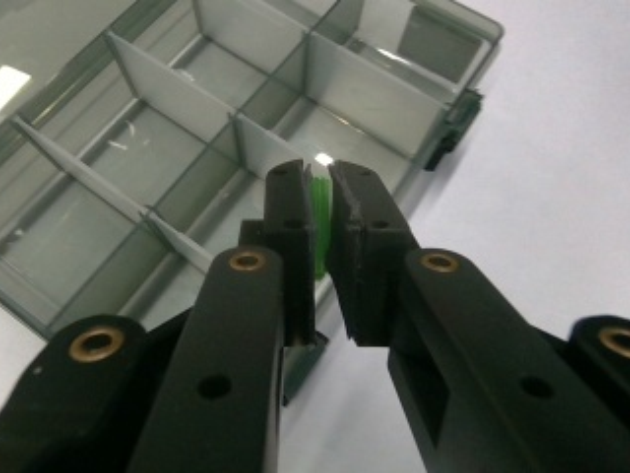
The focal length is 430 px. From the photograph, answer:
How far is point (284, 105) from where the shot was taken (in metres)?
0.194

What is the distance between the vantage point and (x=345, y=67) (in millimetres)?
175

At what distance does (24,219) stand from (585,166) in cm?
25.6

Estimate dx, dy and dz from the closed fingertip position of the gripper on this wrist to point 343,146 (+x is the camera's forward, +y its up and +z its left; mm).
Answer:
(92, 37, -14)

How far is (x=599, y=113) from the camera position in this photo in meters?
0.221

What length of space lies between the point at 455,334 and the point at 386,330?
31mm

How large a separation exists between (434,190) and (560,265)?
63 mm

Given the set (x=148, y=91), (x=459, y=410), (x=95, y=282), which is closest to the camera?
(x=459, y=410)

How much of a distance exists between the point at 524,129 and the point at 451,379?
0.186 m

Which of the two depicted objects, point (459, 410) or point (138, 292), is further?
point (138, 292)

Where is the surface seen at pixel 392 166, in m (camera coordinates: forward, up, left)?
(0.199, 0.032, -0.035)

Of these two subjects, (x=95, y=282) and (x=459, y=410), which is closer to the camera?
(x=459, y=410)

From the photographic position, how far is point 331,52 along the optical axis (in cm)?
17.1

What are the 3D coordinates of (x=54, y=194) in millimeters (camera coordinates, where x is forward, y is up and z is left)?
(179, 18, 114)

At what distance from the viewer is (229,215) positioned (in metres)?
0.184

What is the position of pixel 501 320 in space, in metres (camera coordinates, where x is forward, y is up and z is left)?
(0.067, -0.013, -0.029)

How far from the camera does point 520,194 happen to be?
20.1 cm

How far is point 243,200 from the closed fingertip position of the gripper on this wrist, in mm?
86

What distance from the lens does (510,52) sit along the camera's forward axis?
0.754 feet

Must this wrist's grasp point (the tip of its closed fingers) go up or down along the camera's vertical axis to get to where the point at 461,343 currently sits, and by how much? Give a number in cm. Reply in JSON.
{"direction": "down", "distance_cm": 2.0}

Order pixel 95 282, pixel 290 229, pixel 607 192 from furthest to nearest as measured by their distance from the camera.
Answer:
pixel 607 192, pixel 95 282, pixel 290 229

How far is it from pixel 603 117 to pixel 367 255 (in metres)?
0.201

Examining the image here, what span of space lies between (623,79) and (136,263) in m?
0.255

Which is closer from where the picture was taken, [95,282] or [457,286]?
[457,286]

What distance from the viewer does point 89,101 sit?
7.67 inches

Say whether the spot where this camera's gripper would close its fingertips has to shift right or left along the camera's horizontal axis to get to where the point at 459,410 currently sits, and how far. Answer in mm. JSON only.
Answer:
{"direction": "right", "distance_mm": 22}

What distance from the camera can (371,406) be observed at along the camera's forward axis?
6.46 inches
